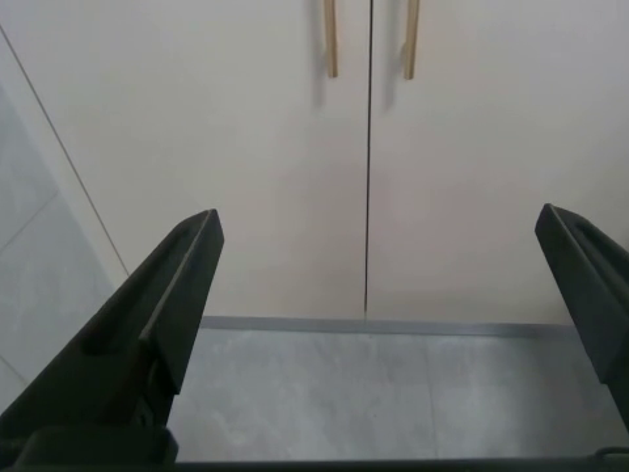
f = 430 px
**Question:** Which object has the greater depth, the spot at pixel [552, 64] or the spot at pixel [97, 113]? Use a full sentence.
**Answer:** Between the spot at pixel [97, 113] and the spot at pixel [552, 64], the one that lies farther from the camera is the spot at pixel [97, 113].

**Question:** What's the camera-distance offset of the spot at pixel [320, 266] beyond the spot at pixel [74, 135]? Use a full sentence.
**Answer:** The difference in camera distance, the spot at pixel [320, 266] minus the spot at pixel [74, 135], is 108 mm.

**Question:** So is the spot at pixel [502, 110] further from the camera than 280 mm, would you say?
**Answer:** yes

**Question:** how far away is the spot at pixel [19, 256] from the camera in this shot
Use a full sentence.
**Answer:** Along the camera's viewing axis, the spot at pixel [19, 256] is 493 mm out.

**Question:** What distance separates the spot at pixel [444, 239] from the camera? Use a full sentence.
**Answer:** The distance from the camera to the spot at pixel [444, 239] is 541 mm.

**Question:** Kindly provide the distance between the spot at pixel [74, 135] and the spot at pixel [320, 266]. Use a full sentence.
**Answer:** The estimated distance from the spot at pixel [320, 266] to the spot at pixel [74, 135] is 330 mm.

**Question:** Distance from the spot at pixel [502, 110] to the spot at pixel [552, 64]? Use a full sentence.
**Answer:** As the crow flies, the spot at pixel [552, 64] to the spot at pixel [502, 110] is 59 mm.

